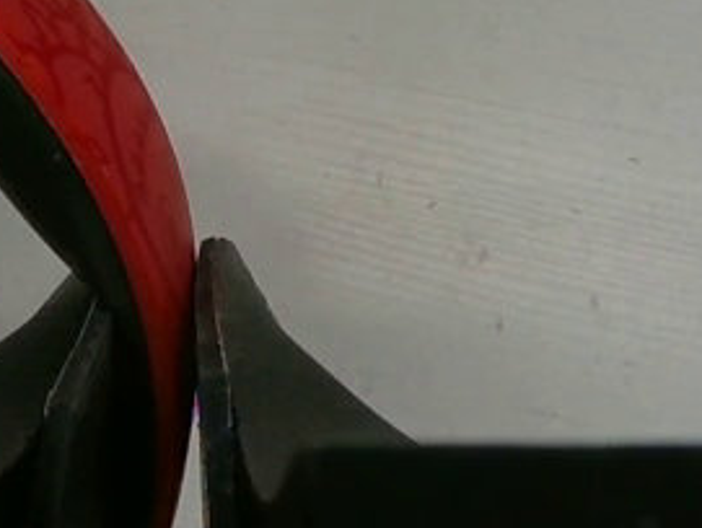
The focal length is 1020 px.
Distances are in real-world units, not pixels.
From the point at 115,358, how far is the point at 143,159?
0.022 m

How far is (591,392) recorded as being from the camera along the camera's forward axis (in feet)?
1.118

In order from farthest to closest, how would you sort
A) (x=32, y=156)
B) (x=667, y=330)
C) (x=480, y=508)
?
(x=667, y=330) > (x=32, y=156) > (x=480, y=508)

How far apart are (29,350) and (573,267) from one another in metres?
0.262

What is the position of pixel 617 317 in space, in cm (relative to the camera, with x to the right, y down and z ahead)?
(8.4, 1.6, 34.1)

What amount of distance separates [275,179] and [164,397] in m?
0.233

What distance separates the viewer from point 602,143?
342 mm

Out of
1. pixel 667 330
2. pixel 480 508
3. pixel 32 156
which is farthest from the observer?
pixel 667 330

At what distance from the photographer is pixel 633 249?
34.1cm

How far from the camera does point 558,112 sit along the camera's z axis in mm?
342

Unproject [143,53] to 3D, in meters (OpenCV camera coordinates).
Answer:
(-0.073, -0.074, 0.345)

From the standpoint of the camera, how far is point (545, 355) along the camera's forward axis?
0.341 metres

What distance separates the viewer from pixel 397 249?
0.343 meters

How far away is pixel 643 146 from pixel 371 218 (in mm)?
91

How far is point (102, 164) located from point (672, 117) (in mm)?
273

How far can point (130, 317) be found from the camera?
110mm

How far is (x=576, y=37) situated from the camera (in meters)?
0.343

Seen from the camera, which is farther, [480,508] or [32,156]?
[32,156]

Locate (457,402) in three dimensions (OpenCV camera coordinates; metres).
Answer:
(0.033, 0.044, 0.341)

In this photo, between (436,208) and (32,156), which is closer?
(32,156)

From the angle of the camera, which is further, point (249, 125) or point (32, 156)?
point (249, 125)

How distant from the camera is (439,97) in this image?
0.343 metres

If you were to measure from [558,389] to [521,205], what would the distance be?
6.0 centimetres
